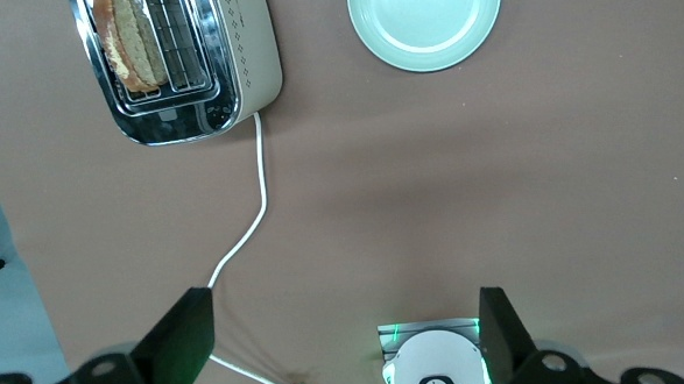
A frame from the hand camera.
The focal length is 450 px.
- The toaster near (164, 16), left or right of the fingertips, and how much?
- 21.2 cm to the left
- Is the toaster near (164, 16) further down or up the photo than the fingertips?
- up
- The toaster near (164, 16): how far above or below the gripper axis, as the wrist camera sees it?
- 14.9 cm up
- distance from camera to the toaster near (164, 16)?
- 47.0 cm
